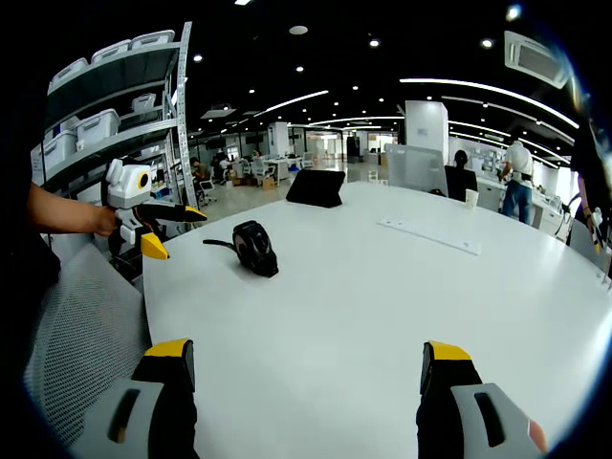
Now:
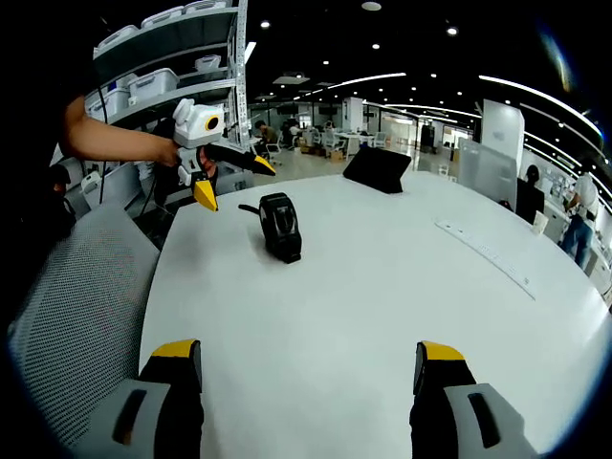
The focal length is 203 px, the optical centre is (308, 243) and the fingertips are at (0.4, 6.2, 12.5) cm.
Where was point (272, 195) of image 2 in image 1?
[244, 223]
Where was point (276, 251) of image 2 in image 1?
[257, 269]
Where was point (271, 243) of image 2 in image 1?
[249, 263]
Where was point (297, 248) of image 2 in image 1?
[274, 263]
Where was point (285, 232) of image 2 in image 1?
[263, 252]
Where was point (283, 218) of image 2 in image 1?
[260, 240]
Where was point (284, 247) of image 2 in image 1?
[264, 264]
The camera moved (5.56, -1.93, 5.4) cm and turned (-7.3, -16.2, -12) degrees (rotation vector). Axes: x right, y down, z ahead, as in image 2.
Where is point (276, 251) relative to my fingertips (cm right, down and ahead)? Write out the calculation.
Same point in image 1: (257, 269)
Lens distortion: small
Without the rotation = (257, 269) rotated by (7.3, 16.2, 12) degrees = (314, 238)
Disparity in x = 314 - 276 = 38 px
Pixels from centre = 314 - 308 = 6 px
Depth = (focal length * move right - pixels from centre * move ahead) / disparity = (203 * 5.56 - 6 * 5.4) / 38 = (1128.68 - 32.4) / 38 = 1096.28 / 38 = 28.8 cm
Right of the camera = (x - centre x) * depth / focal length = (276 - 308) * 28.8 / 203 = -4.5 cm
Down from the camera = (y - centre y) * depth / focal length = (251 - 243) * 28.8 / 203 = 1.1 cm
From the fingertips = (right, down, depth) - fingertips = (-4.5, 1.1, 28.8) - (0.4, 6.2, 12.5) = (-4.9, -5.1, 16.3) cm
Between the fingers? no
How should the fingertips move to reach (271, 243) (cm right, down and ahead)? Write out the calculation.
Same point in image 1: (249, 263)
Lens distortion: small
Without the rotation = (249, 263) rotated by (7.3, 16.2, 12) degrees = (308, 231)
Disparity in x = 308 - 271 = 37 px
Pixels from centre = 308 - 308 = 0 px
Depth = (focal length * move right - pixels from centre * move ahead) / disparity = (203 * 5.56 - 0 * 5.4) / 37 = (1128.68 - 0) / 37 = 1128.68 / 37 = 30.5 cm
Right of the camera = (x - centre x) * depth / focal length = (271 - 308) * 30.5 / 203 = -5.6 cm
Down from the camera = (y - centre y) * depth / focal length = (243 - 243) * 30.5 / 203 = 0.0 cm
From the fingertips = (right, down, depth) - fingertips = (-5.6, 0.0, 30.5) - (0.4, 6.2, 12.5) = (-6.0, -6.2, 18.0) cm
Between the fingers? no
